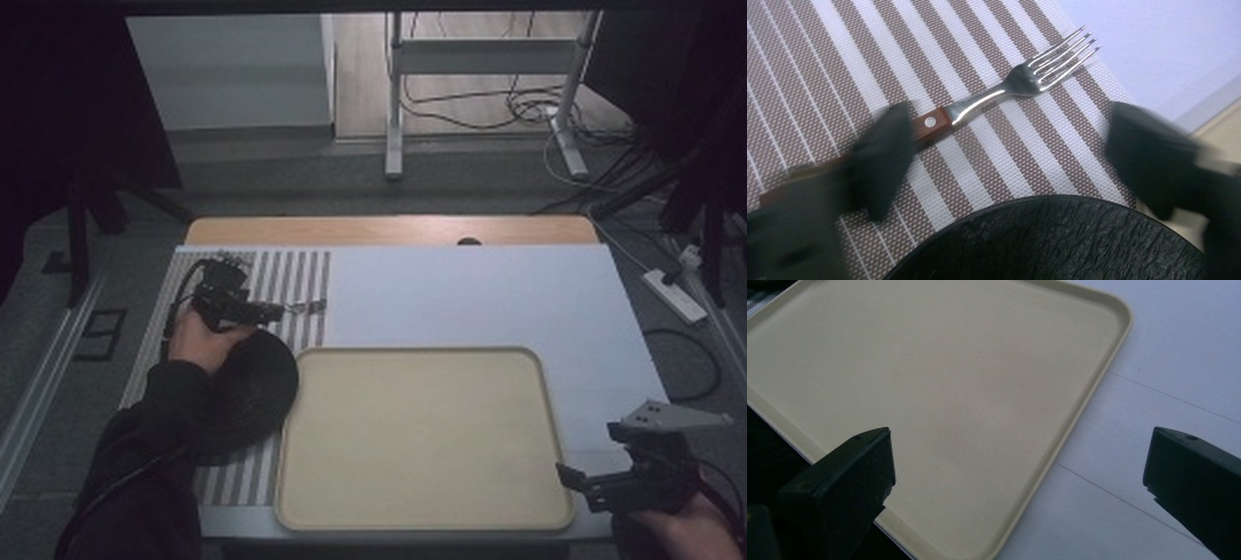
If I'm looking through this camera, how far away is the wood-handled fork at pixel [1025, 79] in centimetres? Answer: 16
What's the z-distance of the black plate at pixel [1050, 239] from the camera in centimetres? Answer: 12
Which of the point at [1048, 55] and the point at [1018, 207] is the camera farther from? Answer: point at [1048, 55]
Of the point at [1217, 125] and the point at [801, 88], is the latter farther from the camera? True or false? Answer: false
